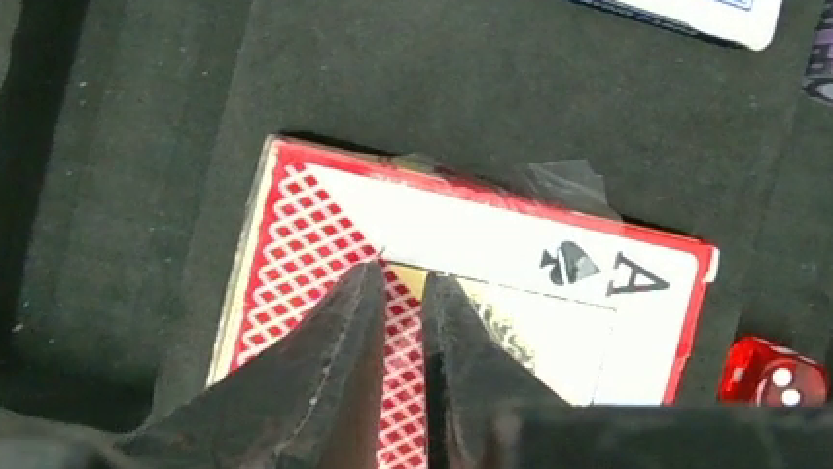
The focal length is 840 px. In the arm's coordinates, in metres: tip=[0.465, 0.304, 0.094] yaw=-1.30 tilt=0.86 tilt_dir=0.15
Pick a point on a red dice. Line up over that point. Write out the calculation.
Red dice: pixel (771, 378)
Where the gripper would land: (398, 281)
Error right in the image ≈ 0.084 m
Error up in the image ≈ -0.027 m
Image right, in the arm's axes = (cos(yaw), sin(yaw)) = (cos(-1.30), sin(-1.30)) = (0.267, -0.964)
Image up, in the arm's axes = (-sin(yaw), cos(yaw)) = (0.964, 0.267)
Move = error right × image right + error up × image up = 0.084 × (0.267, -0.964) + (-0.027) × (0.964, 0.267) = (-0.004, -0.088) m
New position = tip + move = (0.465, 0.304) + (-0.004, -0.088) = (0.461, 0.216) m
Length of the move = √((-0.004)² + (-0.088)²) = 0.088 m
Lined up to begin with (within 0.02 m)? 0.088 ≥ 0.02, so no
